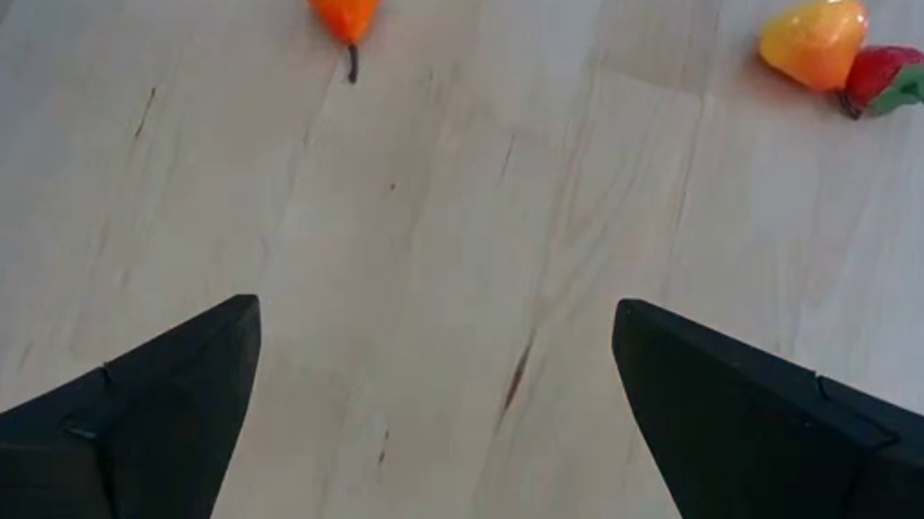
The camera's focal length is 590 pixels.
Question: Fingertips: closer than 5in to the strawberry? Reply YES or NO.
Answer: NO

